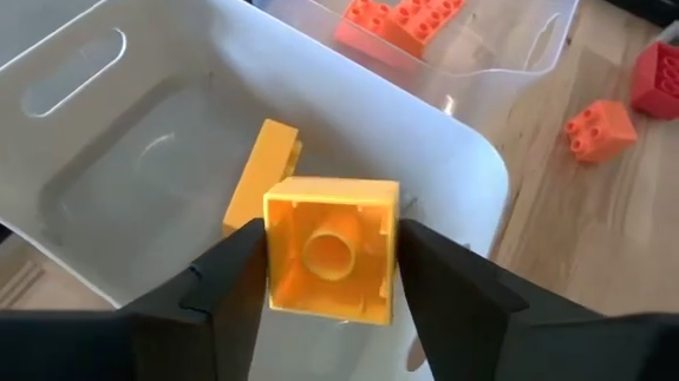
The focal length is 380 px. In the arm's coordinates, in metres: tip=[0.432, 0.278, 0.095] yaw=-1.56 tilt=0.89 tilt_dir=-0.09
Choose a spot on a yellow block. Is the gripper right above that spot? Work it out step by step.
Yellow block: at (331, 216)
Going straight down, the gripper lands at: (339, 238)
Offset right in the image ≈ -0.005 m
Offset up in the image ≈ 0.000 m
Image right, in the arm's axes = (cos(yaw), sin(yaw)) = (cos(-1.56), sin(-1.56)) = (0.011, -1.000)
Image up, in the arm's axes = (-sin(yaw), cos(yaw)) = (1.000, 0.011)
Move = offset right * image right + offset up * image up = -0.005 * (0.011, -1.000) + 0.000 * (1.000, 0.011) = (0.000, 0.005) m
Target = tip + move = (0.432, 0.278) + (0.000, 0.005) = (0.432, 0.283) m
Distance to move = sqrt(0.000^2 + 0.005^2) = 0.005 m
Lined up (within 0.02 m)? 0.005 < 0.02, so yes
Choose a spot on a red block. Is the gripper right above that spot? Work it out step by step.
Red block: at (657, 66)
Going straight down, the gripper lands at: (339, 238)
Offset right in the image ≈ 0.290 m
Offset up in the image ≈ 0.191 m
Image right, in the arm's axes = (cos(yaw), sin(yaw)) = (cos(-1.56), sin(-1.56)) = (0.011, -1.000)
Image up, in the arm's axes = (-sin(yaw), cos(yaw)) = (1.000, 0.011)
Move = offset right * image right + offset up * image up = 0.290 * (0.011, -1.000) + 0.191 * (1.000, 0.011) = (0.194, -0.288) m
Target = tip + move = (0.432, 0.278) + (0.194, -0.288) = (0.626, -0.010) m
Distance to move = sqrt(0.194^2 + (-0.288)^2) = 0.347 m
Lined up (within 0.02 m)? 0.347 >= 0.02, so no
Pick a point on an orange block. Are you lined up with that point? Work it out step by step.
Orange block: at (601, 132)
Going straight down, the gripper lands at: (339, 238)
Offset right in the image ≈ 0.199 m
Offset up in the image ≈ 0.112 m
Image right, in the arm's axes = (cos(yaw), sin(yaw)) = (cos(-1.56), sin(-1.56)) = (0.011, -1.000)
Image up, in the arm's axes = (-sin(yaw), cos(yaw)) = (1.000, 0.011)
Move = offset right * image right + offset up * image up = 0.199 * (0.011, -1.000) + 0.112 * (1.000, 0.011) = (0.114, -0.198) m
Target = tip + move = (0.432, 0.278) + (0.114, -0.198) = (0.546, 0.080) m
Distance to move = sqrt(0.114^2 + (-0.198)^2) = 0.228 m
Lined up (within 0.02 m)? 0.228 >= 0.02, so no
